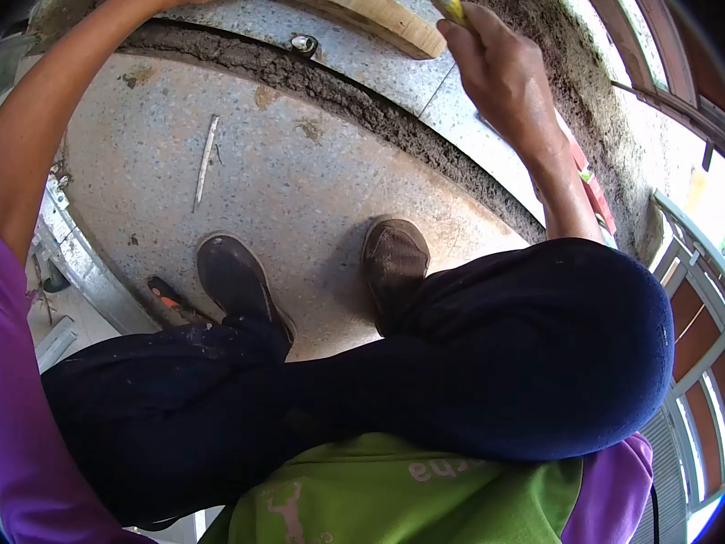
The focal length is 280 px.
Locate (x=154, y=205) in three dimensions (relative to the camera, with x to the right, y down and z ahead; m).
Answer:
(-0.298, -0.100, 0.311)

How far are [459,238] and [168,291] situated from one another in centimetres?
52.8

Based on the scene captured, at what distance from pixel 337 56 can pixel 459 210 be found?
30.6 cm

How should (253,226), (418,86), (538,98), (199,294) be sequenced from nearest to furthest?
(538,98) < (418,86) < (253,226) < (199,294)

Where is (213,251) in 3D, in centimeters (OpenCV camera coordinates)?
(-20.9, -3.0, 35.2)

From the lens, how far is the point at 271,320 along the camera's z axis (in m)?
0.412

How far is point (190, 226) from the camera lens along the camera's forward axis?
1.154ft

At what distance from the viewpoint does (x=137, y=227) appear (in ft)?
1.053

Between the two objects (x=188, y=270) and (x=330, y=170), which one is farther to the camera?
(x=188, y=270)

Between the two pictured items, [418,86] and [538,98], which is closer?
[538,98]

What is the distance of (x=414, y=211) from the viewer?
1.404 feet

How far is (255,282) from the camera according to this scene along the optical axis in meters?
0.384

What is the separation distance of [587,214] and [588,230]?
15mm

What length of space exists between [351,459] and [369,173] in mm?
346

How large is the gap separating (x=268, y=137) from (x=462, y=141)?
0.282 metres

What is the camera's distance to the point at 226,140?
292 millimetres

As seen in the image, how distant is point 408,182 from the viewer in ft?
1.288

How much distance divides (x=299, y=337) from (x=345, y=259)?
0.208 m

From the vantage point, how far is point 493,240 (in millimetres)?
497

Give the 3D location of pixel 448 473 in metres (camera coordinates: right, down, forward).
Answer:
(0.069, 0.154, 0.166)

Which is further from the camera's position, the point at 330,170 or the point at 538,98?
the point at 330,170

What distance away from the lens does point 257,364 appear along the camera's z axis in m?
0.348

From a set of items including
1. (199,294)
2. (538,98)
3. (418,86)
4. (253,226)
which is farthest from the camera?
(199,294)
